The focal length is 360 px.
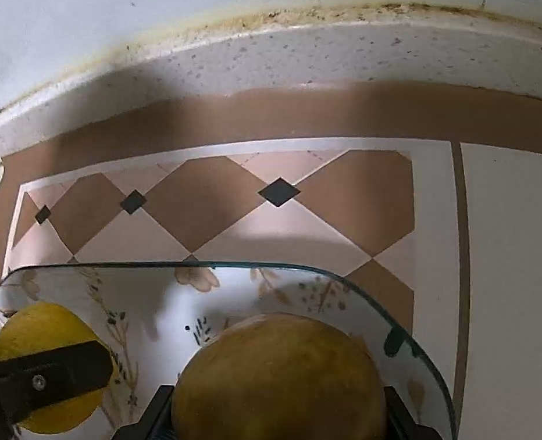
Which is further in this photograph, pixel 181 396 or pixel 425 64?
pixel 425 64

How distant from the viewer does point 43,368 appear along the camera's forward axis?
0.292ft

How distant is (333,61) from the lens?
161mm

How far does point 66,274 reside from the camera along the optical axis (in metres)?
0.155

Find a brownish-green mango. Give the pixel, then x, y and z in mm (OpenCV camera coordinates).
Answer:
(278,419), at (2, 41, 66)

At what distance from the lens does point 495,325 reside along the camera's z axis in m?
0.122

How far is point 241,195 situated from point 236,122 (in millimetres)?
42

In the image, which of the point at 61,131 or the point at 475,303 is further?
the point at 61,131

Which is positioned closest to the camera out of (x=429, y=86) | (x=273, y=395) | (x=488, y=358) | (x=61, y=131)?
(x=273, y=395)

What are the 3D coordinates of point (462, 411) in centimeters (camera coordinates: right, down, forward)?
(7.8, 7.3, 11.4)

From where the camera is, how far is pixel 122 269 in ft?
0.469

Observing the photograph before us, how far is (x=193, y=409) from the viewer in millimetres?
73

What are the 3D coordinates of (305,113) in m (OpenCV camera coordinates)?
(0.017, -0.054, 0.175)

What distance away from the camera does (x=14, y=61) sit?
6.28 inches

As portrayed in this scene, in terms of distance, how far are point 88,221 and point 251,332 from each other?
152mm

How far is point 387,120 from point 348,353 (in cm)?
12.1

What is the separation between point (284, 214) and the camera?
0.528ft

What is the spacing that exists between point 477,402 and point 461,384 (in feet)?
0.037
